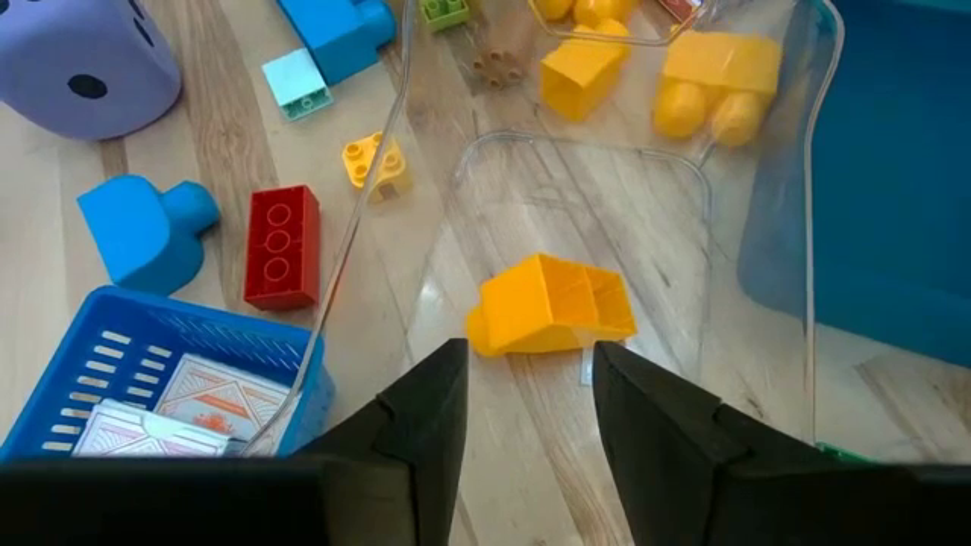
does the gripper's pointing line pass within 1.3 cm of the hollow yellow plastic brick at (554, 308)
No.

Align with the small blue basket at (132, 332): left or right?
Left.

Along the tool's pointing axis, how far past the tip is the small blue basket?
Roughly 11.1 cm.

What is the projected distance from the fingertips to the hollow yellow plastic brick at (554, 308) along the approach direction?
Roughly 8.7 cm.

